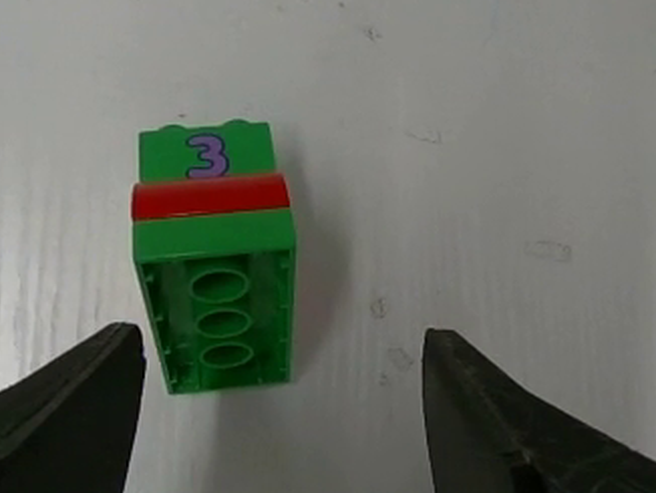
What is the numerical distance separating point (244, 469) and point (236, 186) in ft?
0.273

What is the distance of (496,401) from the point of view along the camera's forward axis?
0.342 feet

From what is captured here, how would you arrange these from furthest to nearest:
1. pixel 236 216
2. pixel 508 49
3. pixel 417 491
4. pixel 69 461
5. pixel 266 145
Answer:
pixel 508 49 > pixel 417 491 > pixel 266 145 > pixel 236 216 > pixel 69 461

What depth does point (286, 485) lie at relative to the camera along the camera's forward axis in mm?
207

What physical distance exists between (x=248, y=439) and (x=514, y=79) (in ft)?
0.419

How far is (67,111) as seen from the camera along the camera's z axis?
0.215 meters

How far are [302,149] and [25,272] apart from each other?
8.2 centimetres

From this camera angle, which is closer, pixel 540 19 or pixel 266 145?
pixel 266 145

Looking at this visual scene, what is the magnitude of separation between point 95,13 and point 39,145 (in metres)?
0.041

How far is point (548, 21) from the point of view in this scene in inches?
9.36

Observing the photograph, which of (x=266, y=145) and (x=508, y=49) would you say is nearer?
(x=266, y=145)

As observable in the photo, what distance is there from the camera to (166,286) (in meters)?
0.163

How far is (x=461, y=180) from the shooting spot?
0.743 ft

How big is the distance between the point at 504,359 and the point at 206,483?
0.087m

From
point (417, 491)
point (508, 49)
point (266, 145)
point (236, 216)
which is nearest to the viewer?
point (236, 216)

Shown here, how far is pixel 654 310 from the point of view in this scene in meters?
0.228

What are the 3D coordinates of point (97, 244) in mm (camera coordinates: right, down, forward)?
(-62, -1, 211)

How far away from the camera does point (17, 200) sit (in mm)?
210

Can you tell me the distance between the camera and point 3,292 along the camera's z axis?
0.206 metres

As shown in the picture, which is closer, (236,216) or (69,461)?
(69,461)

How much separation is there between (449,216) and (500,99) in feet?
0.126

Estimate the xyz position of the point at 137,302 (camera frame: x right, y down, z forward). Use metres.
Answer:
(-0.051, 0.015, 0.209)

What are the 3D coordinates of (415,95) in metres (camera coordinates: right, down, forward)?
(0.025, -0.043, 0.229)
